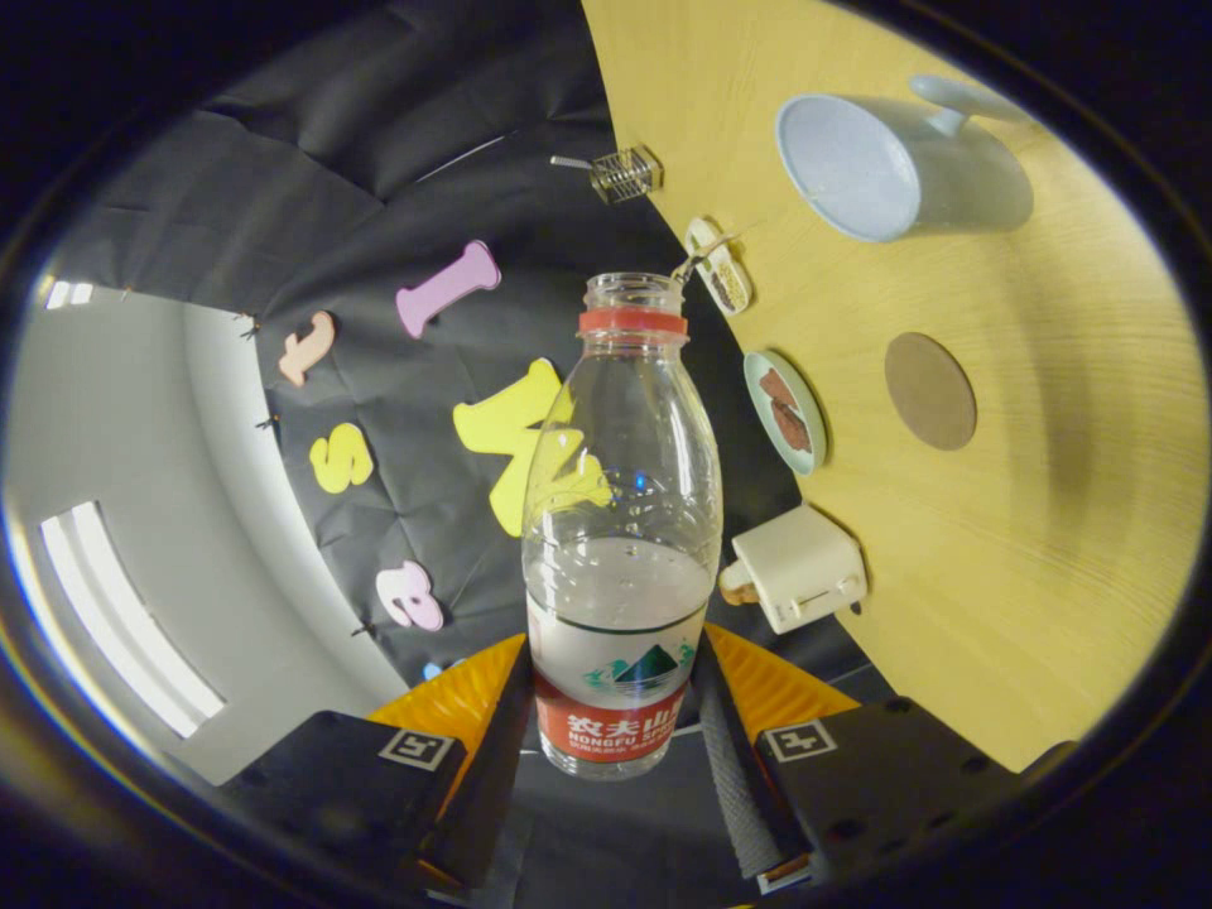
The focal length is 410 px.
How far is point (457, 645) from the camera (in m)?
1.05
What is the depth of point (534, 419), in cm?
83.8
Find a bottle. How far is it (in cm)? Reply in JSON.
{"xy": [621, 503], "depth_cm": 9.5}
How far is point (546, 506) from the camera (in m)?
0.10
